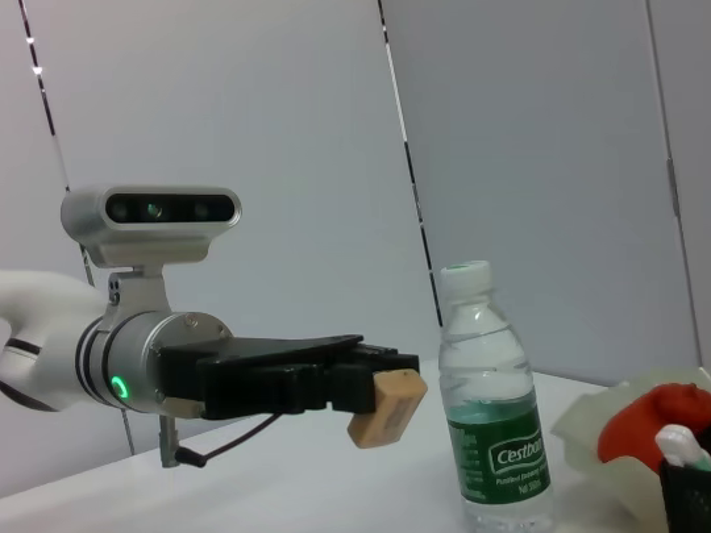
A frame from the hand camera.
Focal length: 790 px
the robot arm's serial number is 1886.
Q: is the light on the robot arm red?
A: no, it's glowing green.
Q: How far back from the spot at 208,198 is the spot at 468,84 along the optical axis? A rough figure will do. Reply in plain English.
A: Estimated 40 cm.
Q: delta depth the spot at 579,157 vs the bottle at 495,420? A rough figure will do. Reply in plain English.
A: Roughly 26 cm farther from the camera.
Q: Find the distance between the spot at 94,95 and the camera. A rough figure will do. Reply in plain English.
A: It's about 88 cm away.
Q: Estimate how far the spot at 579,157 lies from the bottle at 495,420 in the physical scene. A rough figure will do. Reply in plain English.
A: About 35 cm, straight-line.
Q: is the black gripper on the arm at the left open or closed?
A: it's closed around a small tan block.
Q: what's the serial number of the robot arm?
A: it's 1886
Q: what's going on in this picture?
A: a robot arm with a camera mounted on it holds a small tan block over a white surface, next to a clear water bottle with a green label and a red item in a pale container or wrapping.
